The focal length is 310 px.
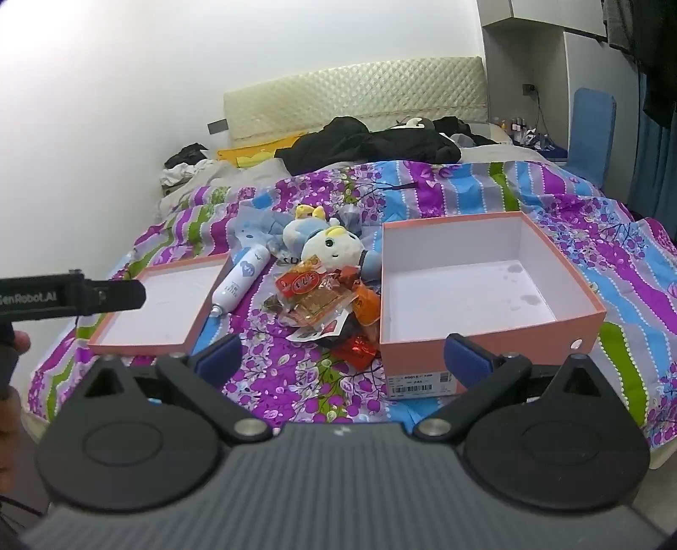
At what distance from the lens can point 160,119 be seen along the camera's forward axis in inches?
73.92

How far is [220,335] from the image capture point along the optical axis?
0.592 metres

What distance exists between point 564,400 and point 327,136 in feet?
4.179

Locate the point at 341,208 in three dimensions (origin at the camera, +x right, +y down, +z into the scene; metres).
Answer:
(-0.005, -0.138, 0.818)

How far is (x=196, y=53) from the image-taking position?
5.913ft

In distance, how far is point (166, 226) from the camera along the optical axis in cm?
107.8

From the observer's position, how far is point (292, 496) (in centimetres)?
3.9

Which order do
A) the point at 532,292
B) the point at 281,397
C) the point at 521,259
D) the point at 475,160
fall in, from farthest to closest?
the point at 475,160
the point at 521,259
the point at 532,292
the point at 281,397

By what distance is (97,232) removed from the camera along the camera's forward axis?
1304 mm

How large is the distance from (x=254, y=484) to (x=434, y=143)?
1.185m

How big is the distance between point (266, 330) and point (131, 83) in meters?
2.061

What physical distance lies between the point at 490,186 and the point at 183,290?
2.942ft

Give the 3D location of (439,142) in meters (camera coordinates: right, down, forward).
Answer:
(0.360, -0.445, 1.083)

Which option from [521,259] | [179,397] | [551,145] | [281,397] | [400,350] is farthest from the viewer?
[551,145]

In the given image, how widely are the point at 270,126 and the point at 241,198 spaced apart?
3.938 ft

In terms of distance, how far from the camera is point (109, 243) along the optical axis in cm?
139.4

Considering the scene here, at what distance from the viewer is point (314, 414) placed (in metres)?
0.401

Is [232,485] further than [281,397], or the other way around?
[281,397]

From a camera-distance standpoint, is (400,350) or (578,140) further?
(578,140)

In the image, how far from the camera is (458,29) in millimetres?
1621

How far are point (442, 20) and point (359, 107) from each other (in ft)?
2.943

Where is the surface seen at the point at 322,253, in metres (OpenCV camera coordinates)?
(-0.043, -0.017, 0.631)
